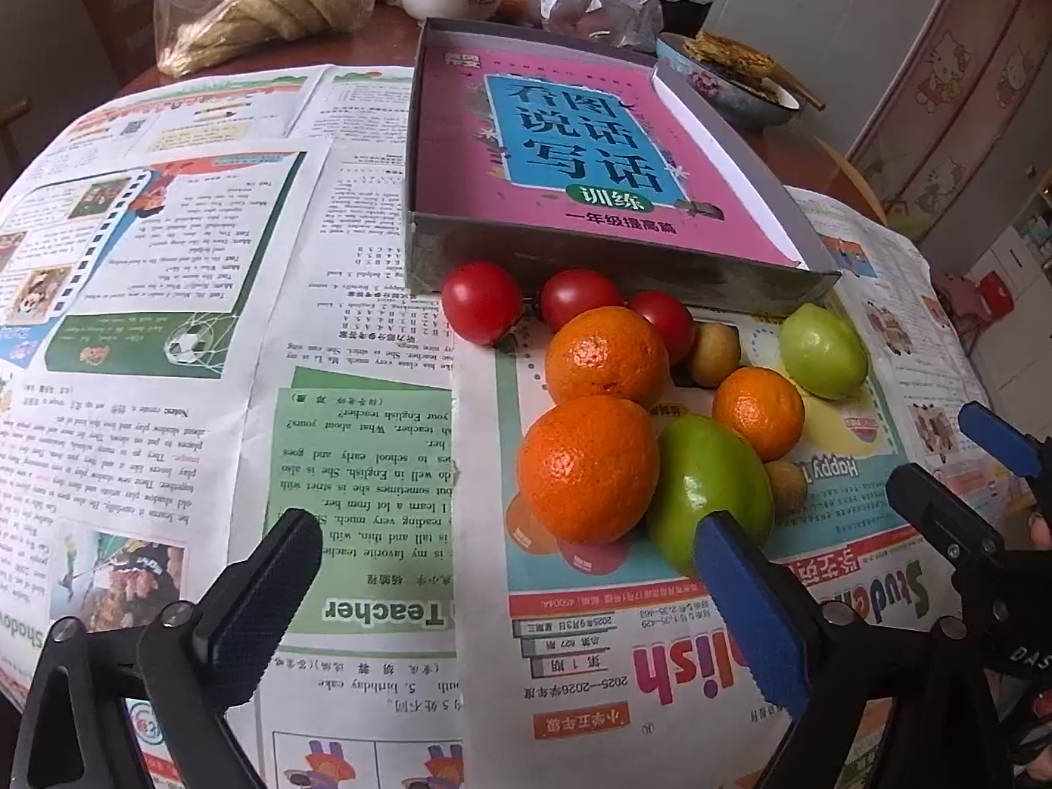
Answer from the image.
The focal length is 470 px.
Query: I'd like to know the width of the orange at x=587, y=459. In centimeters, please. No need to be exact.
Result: That'd be about 4 cm.
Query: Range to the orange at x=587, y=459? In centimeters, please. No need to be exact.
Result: It's about 12 cm away.
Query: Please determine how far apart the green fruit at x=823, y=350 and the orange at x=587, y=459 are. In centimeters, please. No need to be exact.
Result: roughly 15 cm
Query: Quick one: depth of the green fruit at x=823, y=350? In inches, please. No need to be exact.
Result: 7 in.
